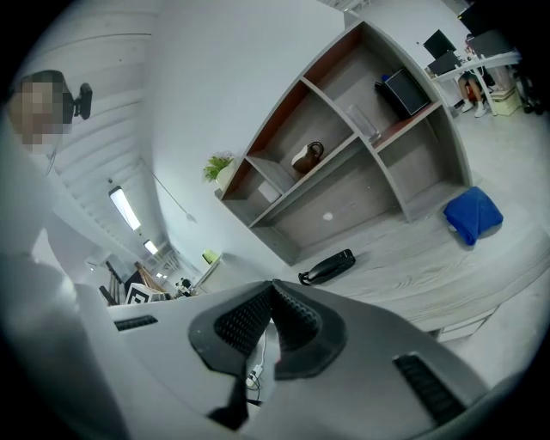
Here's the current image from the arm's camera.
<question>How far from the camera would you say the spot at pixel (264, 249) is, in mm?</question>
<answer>Its depth is about 1118 millimetres.</answer>
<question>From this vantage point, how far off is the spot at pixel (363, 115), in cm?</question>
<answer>Its depth is about 29.2 centimetres.</answer>
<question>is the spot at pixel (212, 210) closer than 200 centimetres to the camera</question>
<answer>Yes.</answer>
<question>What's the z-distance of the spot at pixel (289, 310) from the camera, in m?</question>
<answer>Somewhere near 0.081 metres.</answer>
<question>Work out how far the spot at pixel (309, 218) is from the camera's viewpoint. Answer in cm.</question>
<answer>That's 66.4 centimetres.</answer>
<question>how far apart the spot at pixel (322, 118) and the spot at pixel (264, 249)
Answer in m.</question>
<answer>About 1.005 metres.</answer>
